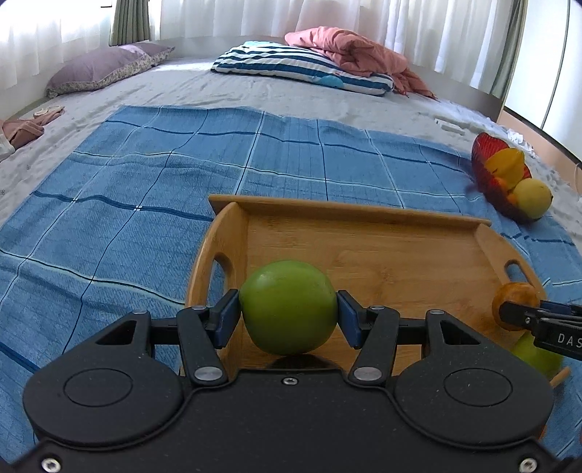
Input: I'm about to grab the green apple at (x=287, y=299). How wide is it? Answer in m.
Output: Approximately 0.049 m.
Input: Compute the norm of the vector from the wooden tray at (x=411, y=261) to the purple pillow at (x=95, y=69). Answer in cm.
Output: roughly 121.5 cm
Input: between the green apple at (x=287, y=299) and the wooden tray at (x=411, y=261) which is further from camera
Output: The wooden tray is the more distant one.
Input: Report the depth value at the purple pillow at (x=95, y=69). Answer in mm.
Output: Approximately 729 mm.
